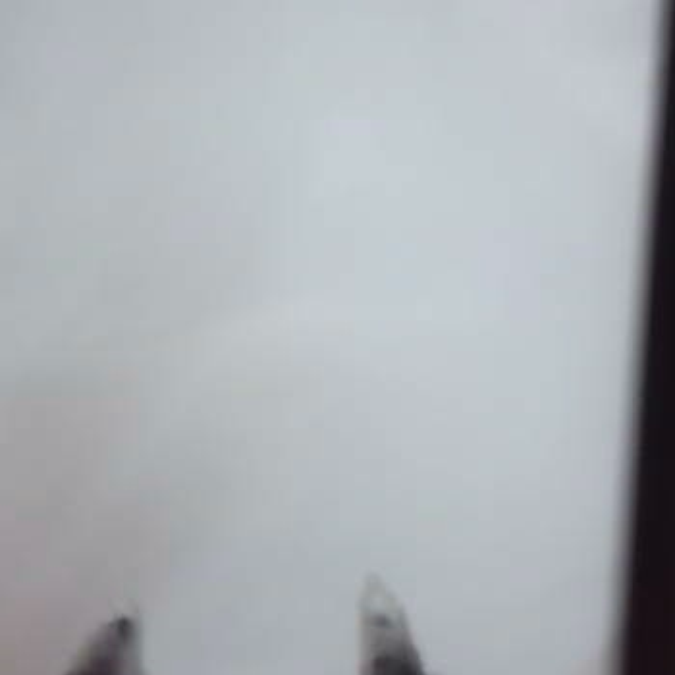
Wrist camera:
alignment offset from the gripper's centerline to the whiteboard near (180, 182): left 0.059 metres; down 0.067 metres
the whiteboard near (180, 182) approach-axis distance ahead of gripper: 0.259 metres
